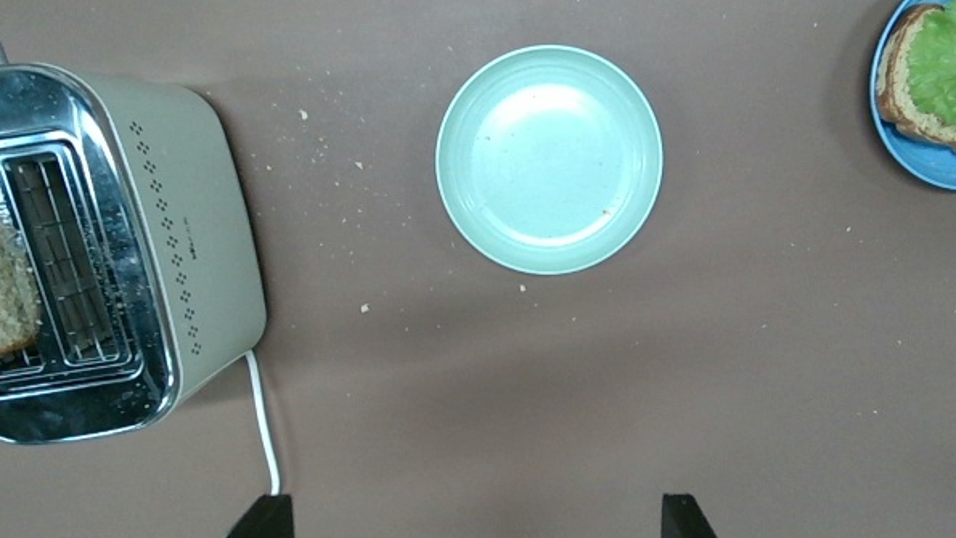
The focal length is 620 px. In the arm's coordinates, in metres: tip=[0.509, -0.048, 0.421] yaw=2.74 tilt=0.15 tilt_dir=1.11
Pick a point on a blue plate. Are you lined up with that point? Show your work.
Blue plate: pixel (548, 151)
Spot straight below the gripper: (511, 233)
Gap right in the image ~ 0.035 m
Gap up in the image ~ 0.072 m
Image right, in the arm's axes = (cos(yaw), sin(yaw)) = (cos(2.74), sin(2.74)) = (-0.920, 0.391)
Image up, in the arm's axes = (-sin(yaw), cos(yaw)) = (-0.391, -0.920)
Move = gap right * image right + gap up * image up = 0.035 * (-0.920, 0.391) + 0.072 * (-0.391, -0.920) = (-0.060, -0.053) m
New position = tip + move = (0.509, -0.048) + (-0.060, -0.053) = (0.449, -0.101) m
Distance to move = sqrt((-0.060)**2 + (-0.053)**2) = 0.080 m
Lined up (within 0.02 m)? 0.080 >= 0.02, so no
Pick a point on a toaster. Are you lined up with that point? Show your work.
Toaster: pixel (122, 209)
Spot straight below the gripper: (511, 233)
Gap right in the image ~ -0.242 m
Gap up in the image ~ 0.051 m
Image right, in the arm's axes = (cos(yaw), sin(yaw)) = (cos(2.74), sin(2.74)) = (-0.920, 0.391)
Image up, in the arm's axes = (-sin(yaw), cos(yaw)) = (-0.391, -0.920)
Move = gap right * image right + gap up * image up = -0.242 * (-0.920, 0.391) + 0.051 * (-0.391, -0.920) = (0.203, -0.142) m
New position = tip + move = (0.509, -0.048) + (0.203, -0.142) = (0.712, -0.190) m
Distance to move = sqrt(0.203**2 + (-0.142)**2) = 0.248 m
Lined up (within 0.02 m)? 0.248 >= 0.02, so no
